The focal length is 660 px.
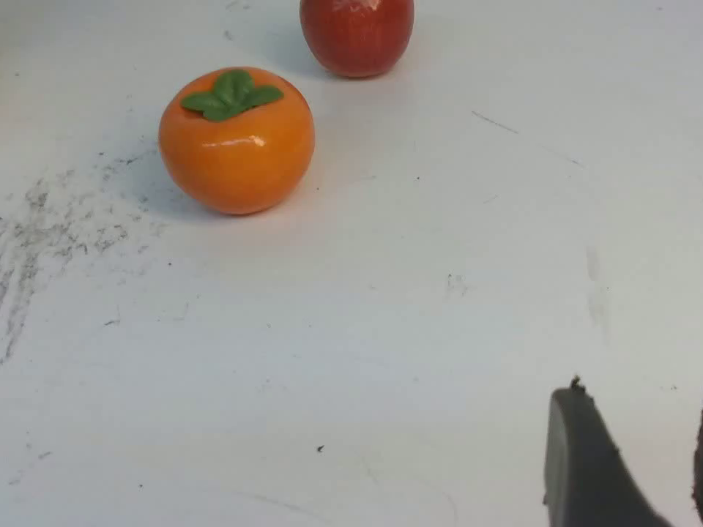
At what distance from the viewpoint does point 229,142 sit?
33.7cm

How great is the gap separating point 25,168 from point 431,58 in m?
0.290

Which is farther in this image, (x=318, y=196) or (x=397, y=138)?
(x=397, y=138)

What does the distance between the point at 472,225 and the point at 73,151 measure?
267 mm

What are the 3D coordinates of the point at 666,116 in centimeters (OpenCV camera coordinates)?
(19.8, -9.3, 41.2)

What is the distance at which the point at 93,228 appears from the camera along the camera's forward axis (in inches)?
14.93

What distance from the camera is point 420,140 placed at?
417mm

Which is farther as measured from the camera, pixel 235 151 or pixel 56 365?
pixel 235 151

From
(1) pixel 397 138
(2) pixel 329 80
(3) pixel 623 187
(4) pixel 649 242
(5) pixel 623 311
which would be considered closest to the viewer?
(5) pixel 623 311

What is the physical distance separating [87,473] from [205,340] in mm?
74

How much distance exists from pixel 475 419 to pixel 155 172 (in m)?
0.258

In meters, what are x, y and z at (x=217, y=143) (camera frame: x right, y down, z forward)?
(-0.067, -0.060, 0.337)

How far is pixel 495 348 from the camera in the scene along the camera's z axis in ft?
0.938

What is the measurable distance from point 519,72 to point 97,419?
14.16 inches

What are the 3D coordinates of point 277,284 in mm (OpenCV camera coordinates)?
(-37, 10, 330)

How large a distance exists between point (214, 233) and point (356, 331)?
0.110 metres

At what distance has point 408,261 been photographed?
1.095 ft

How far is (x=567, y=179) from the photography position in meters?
0.372

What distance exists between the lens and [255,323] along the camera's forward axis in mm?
312

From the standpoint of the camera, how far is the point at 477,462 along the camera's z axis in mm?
246

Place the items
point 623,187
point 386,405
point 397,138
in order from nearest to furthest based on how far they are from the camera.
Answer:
1. point 386,405
2. point 623,187
3. point 397,138

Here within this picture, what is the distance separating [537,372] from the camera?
0.274 meters

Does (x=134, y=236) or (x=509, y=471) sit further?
(x=134, y=236)
